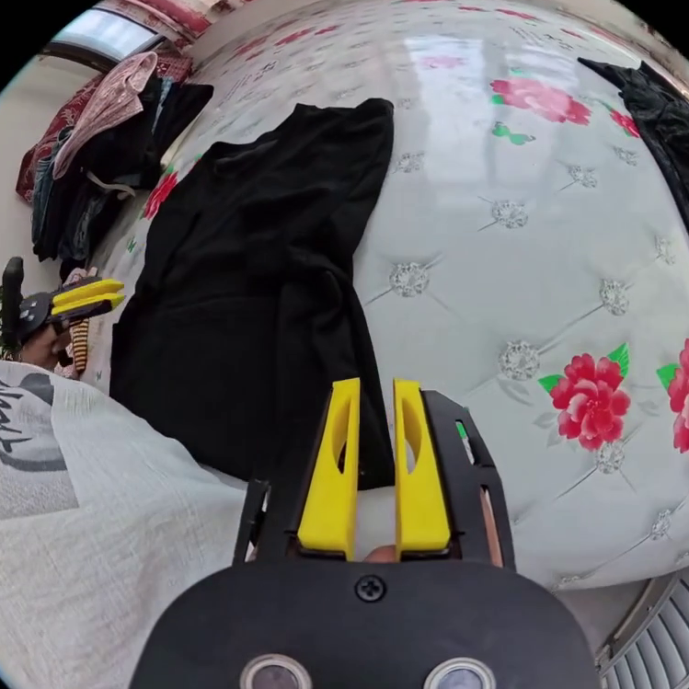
The spot at pixel (535,332) is how far from the camera? -> About 21.3 centimeters.
Along the viewing direction, how far away is the spot at pixel (196,254)? -> About 40.2 centimeters.
How far back from the lens is the spot at pixel (507,311)? -> About 22.6 centimeters.
